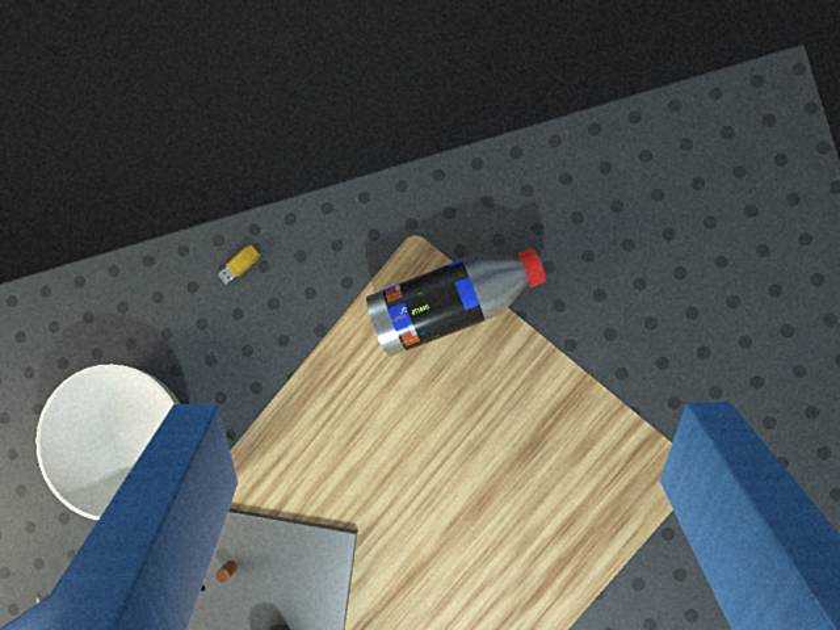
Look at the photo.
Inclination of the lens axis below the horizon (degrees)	85°
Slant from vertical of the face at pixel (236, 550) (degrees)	90°
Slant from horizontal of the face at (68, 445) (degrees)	51°
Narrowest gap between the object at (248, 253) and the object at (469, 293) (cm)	11.3 centimetres
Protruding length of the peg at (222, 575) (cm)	1.6 centimetres
